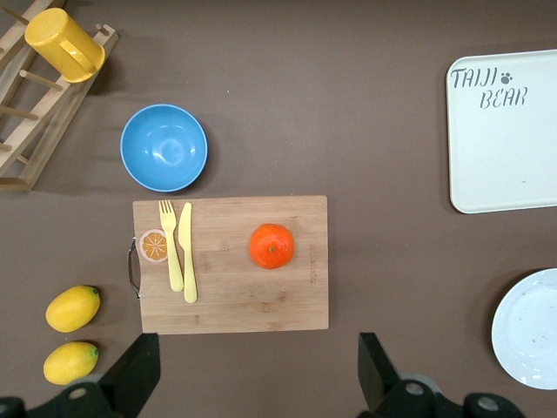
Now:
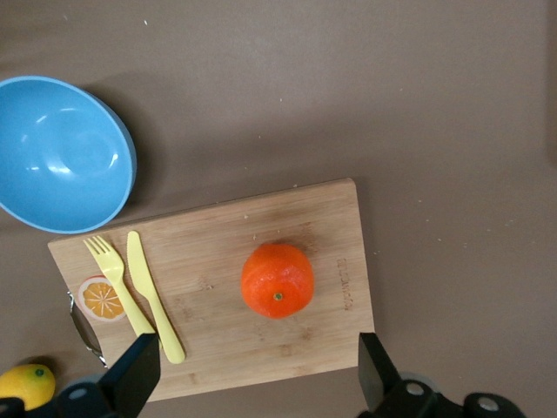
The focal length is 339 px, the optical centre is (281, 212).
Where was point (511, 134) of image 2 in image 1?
[420, 186]
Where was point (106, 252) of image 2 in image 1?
[168, 212]
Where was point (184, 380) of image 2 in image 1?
[191, 319]
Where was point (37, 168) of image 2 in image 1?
[147, 152]
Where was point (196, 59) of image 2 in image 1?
[249, 114]
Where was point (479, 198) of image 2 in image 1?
[401, 222]
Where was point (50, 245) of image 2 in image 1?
[134, 202]
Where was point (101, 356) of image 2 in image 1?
[138, 291]
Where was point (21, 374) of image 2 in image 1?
[83, 289]
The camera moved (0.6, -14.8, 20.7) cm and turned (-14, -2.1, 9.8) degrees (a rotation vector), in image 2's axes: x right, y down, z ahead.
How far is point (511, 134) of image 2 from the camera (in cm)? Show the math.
Same point in image 1: (420, 186)
Lens distortion: small
With the camera's turn undone = (420, 186) rotated by (14, 2.1, -9.8) degrees = (429, 72)
Parallax in x = 429 − 511 = -82 px
Pixels from centre = 429 − 281 = 148 px
Depth = (focal length × move right − pixels from centre × move ahead) ÷ parallax = (339 × 0.6 − 148 × 20.7) ÷ (-82) = (203.4 − 3063.6) ÷ (-82) = -2860.2 ÷ (-82) = 34.9 cm
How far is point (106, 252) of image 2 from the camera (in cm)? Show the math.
Same point in image 1: (168, 212)
Lens distortion: small
With the camera's turn undone = (168, 212) rotated by (14, 2.1, -9.8) degrees = (174, 147)
Parallax in y = 147 − 252 = -105 px
Pixels from centre = 147 − 212 = -65 px
Depth = (focal length × move down − pixels from centre × move ahead) ÷ parallax = (339 × (-14.8) − (-65) × 20.7) ÷ (-105) = (-5017.2 − (-1345.5)) ÷ (-105) = -3671.7 ÷ (-105) = 35.0 cm
